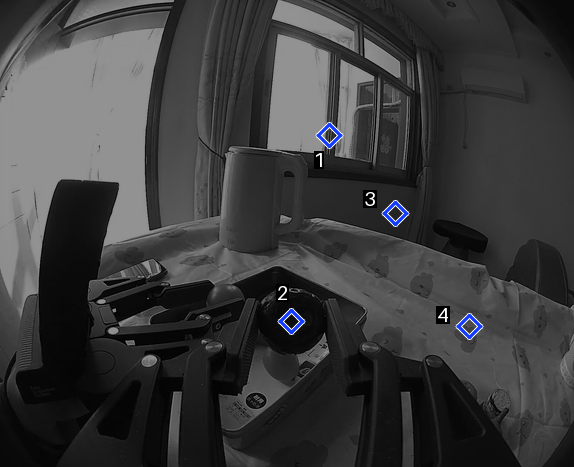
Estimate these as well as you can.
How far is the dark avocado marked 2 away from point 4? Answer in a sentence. Measured point to point, the dark avocado marked 2 and point 4 are 336 mm apart.
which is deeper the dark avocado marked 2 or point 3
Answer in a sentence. When the dark avocado marked 2 and point 3 are compared by camera distance, the farther is point 3.
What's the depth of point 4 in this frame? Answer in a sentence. The distance from the camera to point 4 comes out to 251 mm.
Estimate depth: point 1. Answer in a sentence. Point 1 has a depth from the camera of 1373 mm.
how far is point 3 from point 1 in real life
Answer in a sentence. The Euclidean distance from point 1 to point 3 measures 1050 mm.
